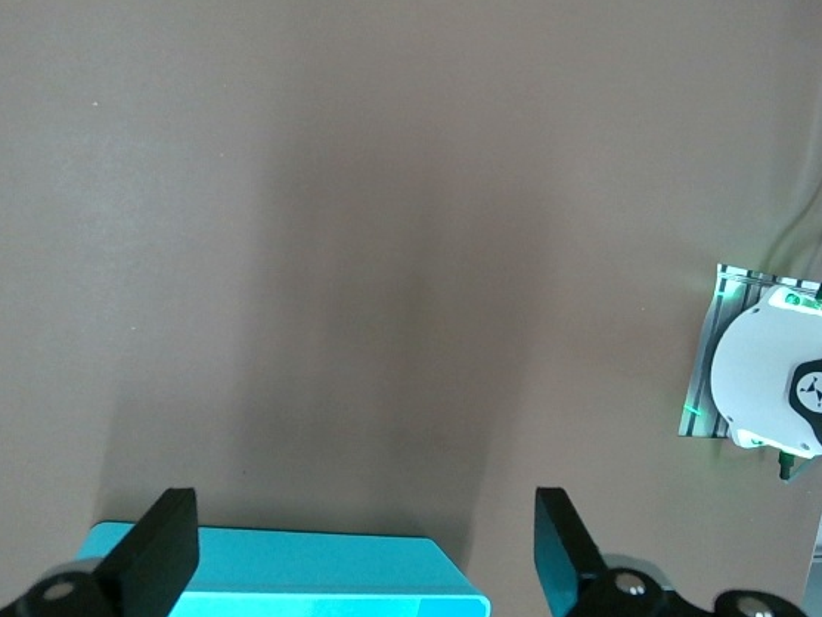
**How close are the fingertips to the teal box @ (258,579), distance-wise?
A: 63.4 cm
B: 31.9 cm**
B: 31.9 cm

